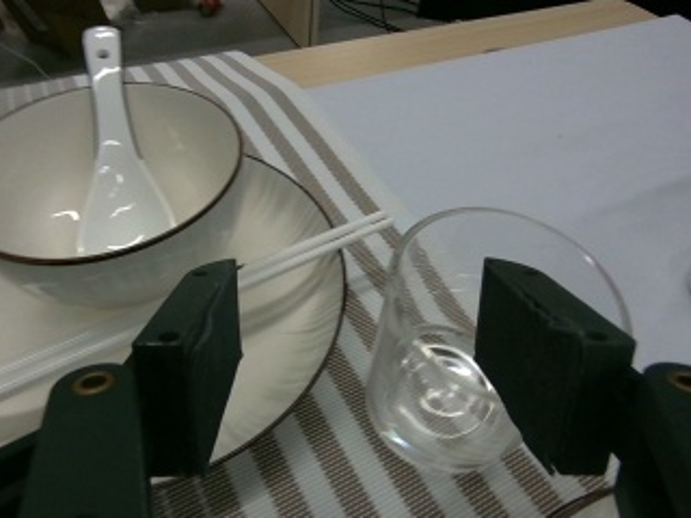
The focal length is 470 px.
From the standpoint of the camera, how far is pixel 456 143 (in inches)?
13.22

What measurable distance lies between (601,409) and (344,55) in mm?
427

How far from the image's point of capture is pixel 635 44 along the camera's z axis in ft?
1.526

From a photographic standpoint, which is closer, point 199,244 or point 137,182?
point 199,244

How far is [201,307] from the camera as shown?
8.0cm

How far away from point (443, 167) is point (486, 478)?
195 mm

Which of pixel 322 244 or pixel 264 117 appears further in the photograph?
pixel 264 117

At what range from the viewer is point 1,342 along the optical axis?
7.73 inches

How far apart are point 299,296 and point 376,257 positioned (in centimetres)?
5.8

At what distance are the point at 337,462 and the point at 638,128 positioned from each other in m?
0.344

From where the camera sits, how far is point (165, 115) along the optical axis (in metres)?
0.222

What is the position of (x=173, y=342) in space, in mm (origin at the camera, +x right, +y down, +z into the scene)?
(-26, 13, 69)

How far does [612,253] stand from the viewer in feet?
0.924

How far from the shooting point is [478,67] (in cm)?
40.7

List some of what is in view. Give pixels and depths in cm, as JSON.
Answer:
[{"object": "striped mat", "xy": [340, 454], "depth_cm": 19.2}]

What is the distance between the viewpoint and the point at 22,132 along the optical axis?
20.1 cm

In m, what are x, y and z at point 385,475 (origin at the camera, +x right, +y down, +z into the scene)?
(0.016, 0.087, 0.188)

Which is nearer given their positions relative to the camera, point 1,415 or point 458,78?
point 1,415
